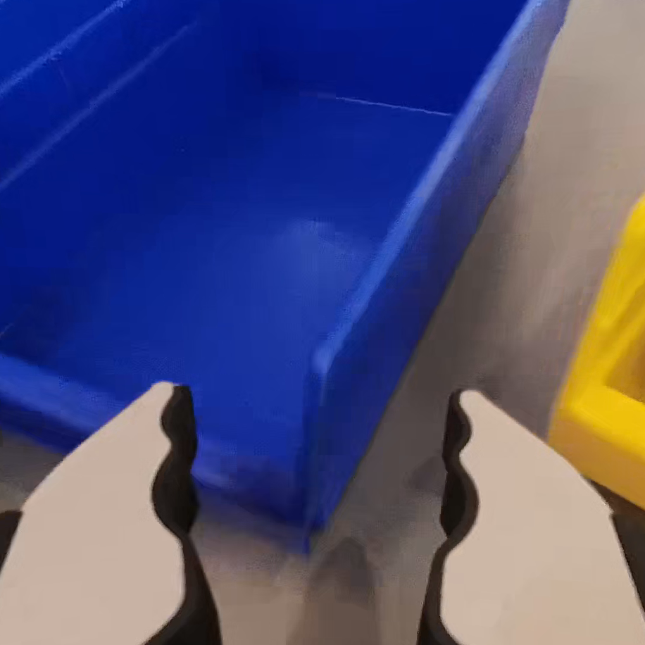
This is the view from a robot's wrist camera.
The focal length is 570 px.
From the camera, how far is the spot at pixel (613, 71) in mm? Approximately 380 mm
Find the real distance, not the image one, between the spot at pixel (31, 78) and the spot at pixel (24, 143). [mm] Approximately 27 mm
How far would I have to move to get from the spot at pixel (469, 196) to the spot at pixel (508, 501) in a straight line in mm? Approximately 156 mm
